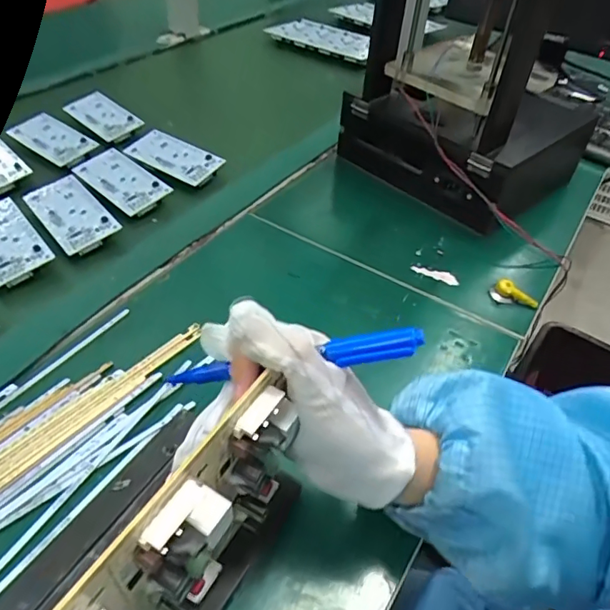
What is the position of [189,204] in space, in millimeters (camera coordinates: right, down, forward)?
(-120, -104, 527)

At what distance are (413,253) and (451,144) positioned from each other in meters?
0.11

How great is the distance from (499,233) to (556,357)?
0.70 meters

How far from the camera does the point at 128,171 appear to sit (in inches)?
20.85

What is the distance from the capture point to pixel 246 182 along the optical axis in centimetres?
57.2

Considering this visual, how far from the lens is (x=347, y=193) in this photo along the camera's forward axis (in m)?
0.60

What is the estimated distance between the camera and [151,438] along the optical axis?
0.34 metres

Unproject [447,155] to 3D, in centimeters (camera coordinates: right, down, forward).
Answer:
(14.0, -14.7, 49.9)

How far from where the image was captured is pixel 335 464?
10.05 inches

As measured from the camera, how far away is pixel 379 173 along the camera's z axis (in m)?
0.58

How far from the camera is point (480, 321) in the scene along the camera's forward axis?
0.45 m

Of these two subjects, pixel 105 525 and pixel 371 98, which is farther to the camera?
pixel 371 98

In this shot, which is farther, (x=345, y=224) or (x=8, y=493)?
(x=345, y=224)

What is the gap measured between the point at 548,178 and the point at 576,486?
1.468 feet

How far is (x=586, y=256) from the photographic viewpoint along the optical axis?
5.823ft

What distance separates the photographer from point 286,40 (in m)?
0.79

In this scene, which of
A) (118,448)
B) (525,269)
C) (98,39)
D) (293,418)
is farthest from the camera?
(98,39)

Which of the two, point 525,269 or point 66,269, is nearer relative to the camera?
point 66,269

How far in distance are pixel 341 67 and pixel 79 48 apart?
79.0 cm

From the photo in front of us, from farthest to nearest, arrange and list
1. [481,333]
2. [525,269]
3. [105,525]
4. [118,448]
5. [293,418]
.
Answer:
[525,269], [481,333], [118,448], [105,525], [293,418]

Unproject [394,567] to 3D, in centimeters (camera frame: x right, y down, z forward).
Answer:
(5.3, 15.6, 30.2)

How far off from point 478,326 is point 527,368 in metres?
0.77

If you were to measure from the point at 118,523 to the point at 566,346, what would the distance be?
3.354 feet
